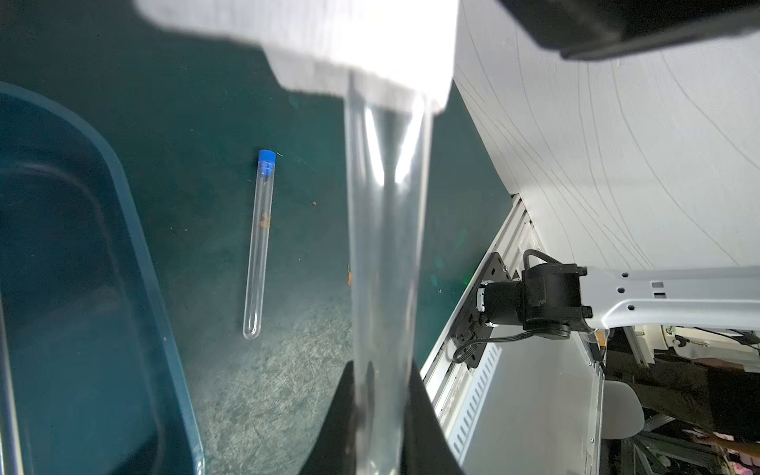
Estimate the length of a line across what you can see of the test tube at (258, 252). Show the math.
Physical span ~ 16.1 cm
Opposite edges: (250, 339), (268, 150)
Apparent span = sqrt((268 - 250)**2 + (339 - 150)**2) = 190 px
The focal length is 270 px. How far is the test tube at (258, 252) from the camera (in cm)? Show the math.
Distance from the camera = focal length * physical span / apparent span = 270 * 16.1 / 190 = 22.9 cm
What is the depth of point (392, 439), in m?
0.067
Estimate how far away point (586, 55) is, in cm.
5.9
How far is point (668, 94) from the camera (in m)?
0.411
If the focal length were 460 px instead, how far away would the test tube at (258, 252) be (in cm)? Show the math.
Distance from the camera = focal length * physical span / apparent span = 460 * 16.1 / 190 = 39.0 cm
